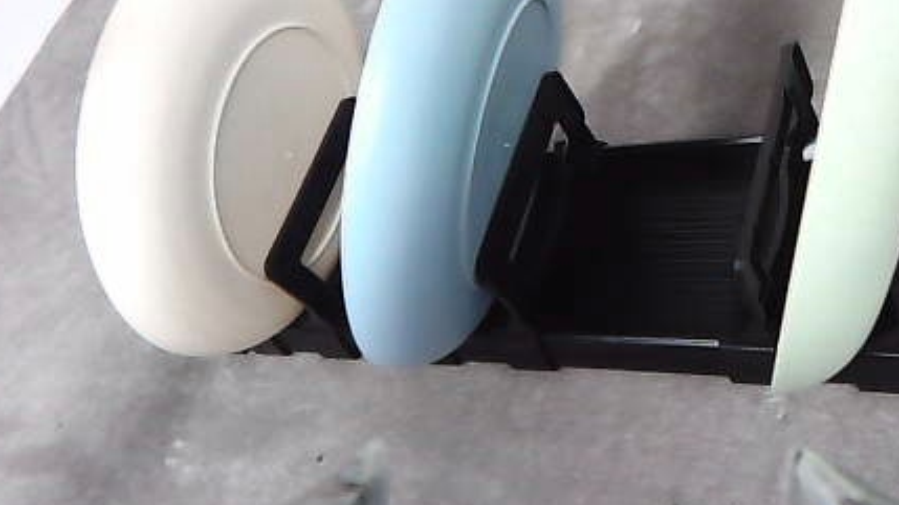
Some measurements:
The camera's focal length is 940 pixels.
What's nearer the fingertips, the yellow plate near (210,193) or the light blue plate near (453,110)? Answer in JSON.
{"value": "light blue plate"}
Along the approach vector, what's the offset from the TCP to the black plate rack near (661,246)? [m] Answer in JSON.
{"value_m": 0.295}
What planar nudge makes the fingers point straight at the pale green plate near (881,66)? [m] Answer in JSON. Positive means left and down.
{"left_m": -0.066, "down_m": -0.043}
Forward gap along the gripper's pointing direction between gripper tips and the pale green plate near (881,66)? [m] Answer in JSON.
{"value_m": 0.102}
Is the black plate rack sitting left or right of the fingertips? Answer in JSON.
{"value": "right"}
